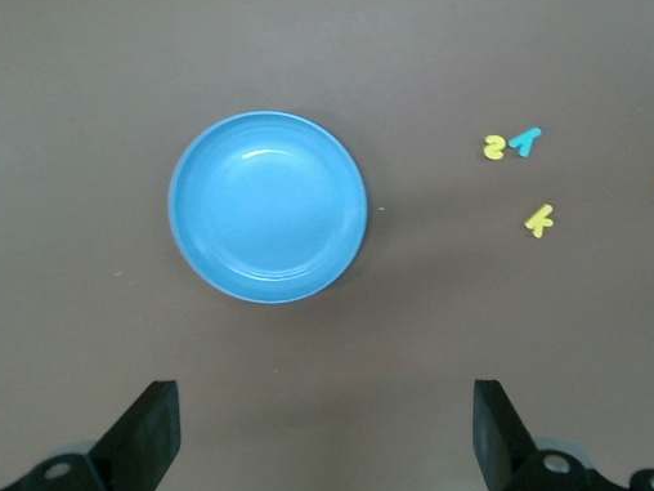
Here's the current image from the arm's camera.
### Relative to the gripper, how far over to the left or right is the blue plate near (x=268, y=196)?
That's 85 millimeters to the left.

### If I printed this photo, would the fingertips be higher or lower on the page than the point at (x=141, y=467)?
In the photo, the fingertips appear higher than the point at (x=141, y=467).

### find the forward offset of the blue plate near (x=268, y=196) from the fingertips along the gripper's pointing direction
Around 359 millimeters forward.

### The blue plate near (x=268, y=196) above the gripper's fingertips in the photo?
Yes.

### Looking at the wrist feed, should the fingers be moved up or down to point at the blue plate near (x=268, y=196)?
In the picture, up.

